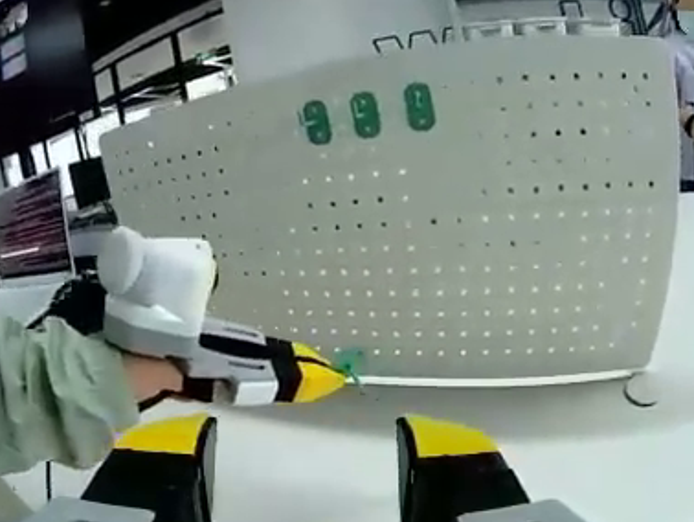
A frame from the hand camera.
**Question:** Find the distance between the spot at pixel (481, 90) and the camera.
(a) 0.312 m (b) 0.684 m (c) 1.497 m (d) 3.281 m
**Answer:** (a) 0.312 m

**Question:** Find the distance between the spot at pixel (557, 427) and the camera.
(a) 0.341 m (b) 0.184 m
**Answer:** (a) 0.341 m

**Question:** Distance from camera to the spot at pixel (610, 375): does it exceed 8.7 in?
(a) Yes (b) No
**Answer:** (a) Yes

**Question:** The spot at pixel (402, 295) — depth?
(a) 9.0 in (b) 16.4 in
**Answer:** (b) 16.4 in

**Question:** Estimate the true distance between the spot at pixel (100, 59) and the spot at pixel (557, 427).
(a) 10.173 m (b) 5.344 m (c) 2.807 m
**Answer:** (b) 5.344 m

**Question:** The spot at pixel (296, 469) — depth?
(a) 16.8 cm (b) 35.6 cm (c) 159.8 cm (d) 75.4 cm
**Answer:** (b) 35.6 cm

